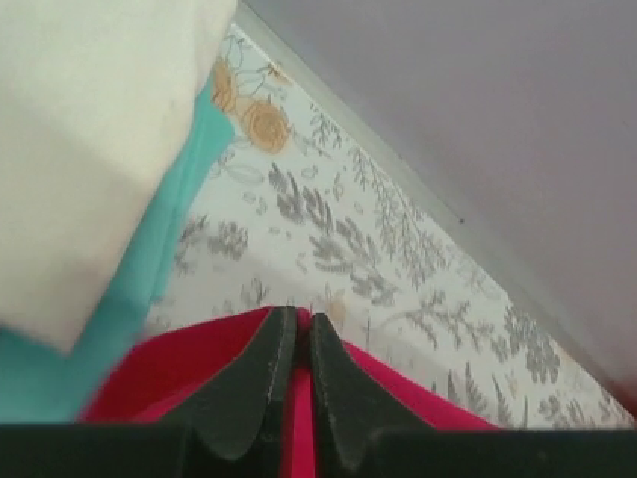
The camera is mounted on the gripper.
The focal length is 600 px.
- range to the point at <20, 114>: 178 mm
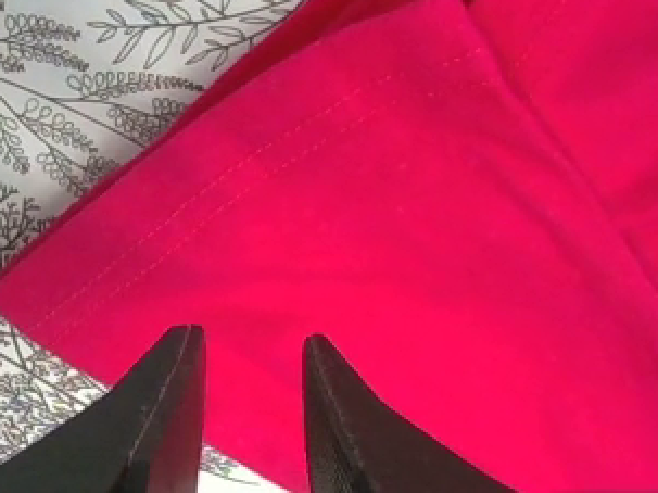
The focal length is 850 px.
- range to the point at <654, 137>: 201 mm
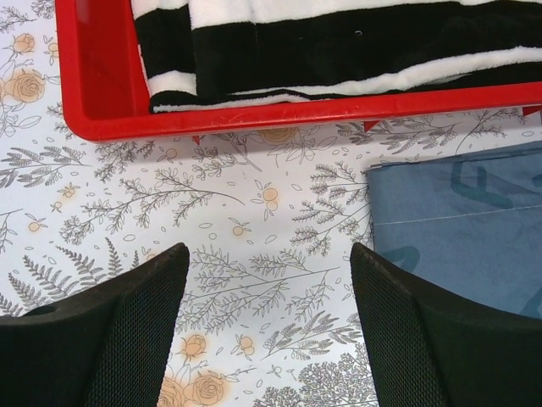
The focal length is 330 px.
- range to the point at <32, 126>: 289 mm
